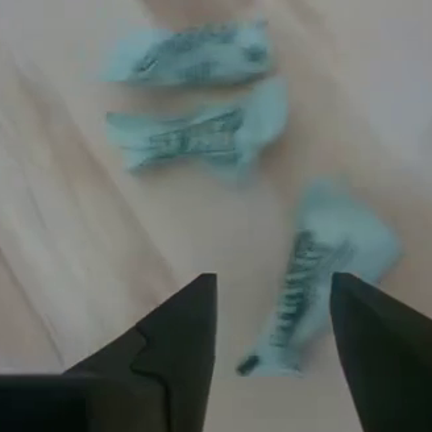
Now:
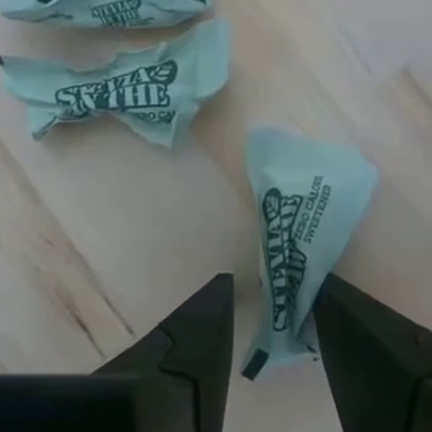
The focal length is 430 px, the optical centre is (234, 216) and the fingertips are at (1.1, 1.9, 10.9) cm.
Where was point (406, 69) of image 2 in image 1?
out of view
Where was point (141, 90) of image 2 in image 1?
[214, 137]
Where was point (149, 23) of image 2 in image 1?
[222, 80]
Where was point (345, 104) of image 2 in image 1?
[392, 145]
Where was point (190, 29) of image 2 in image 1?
[254, 86]
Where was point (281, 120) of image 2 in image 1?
[332, 159]
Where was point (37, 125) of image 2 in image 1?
[133, 165]
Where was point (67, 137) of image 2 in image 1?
[156, 172]
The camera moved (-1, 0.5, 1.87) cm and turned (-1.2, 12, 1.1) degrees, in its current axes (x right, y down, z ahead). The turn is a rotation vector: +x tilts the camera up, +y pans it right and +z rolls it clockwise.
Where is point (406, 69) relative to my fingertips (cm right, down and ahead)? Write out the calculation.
Match in image 1: out of view, so can't triangulate
Estimated depth: about 10.7 cm
Right of the camera = (x - centre x) * depth / focal length = (406 - 234) * 10.7 / 430 = 4.3 cm
Down from the camera = (y - centre y) * depth / focal length = (69 - 216) * 10.7 / 430 = -3.7 cm
Offset = (right, down, depth) - fingertips = (4.3, -3.7, 10.7) - (1.1, 1.9, 10.9) = (3.2, -5.6, -0.2) cm
Between the fingers? no
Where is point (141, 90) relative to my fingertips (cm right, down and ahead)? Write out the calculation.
Match in image 1: (214, 137)
Lens distortion: small
With the camera's turn undone = (214, 137) rotated by (1.2, -12, -1.1) degrees = (120, 126)
Shift in y = 126 - 90 = 36 px
Pixels from centre = 126 - 216 = -90 px
Depth = (focal length * move down - pixels from centre * move ahead) / shift = (430 * 0.5 - (-90) * 1.87) / 36 = (215 - (-168.3)) / 36 = 383.3 / 36 = 10.6 cm
Right of the camera = (x - centre x) * depth / focal length = (141 - 234) * 10.6 / 430 = -2.3 cm
Down from the camera = (y - centre y) * depth / focal length = (90 - 216) * 10.6 / 430 = -3.1 cm
Offset = (right, down, depth) - fingertips = (-2.3, -3.1, 10.6) - (1.1, 1.9, 10.9) = (-3.4, -5.0, -0.3) cm
Between the fingers? no
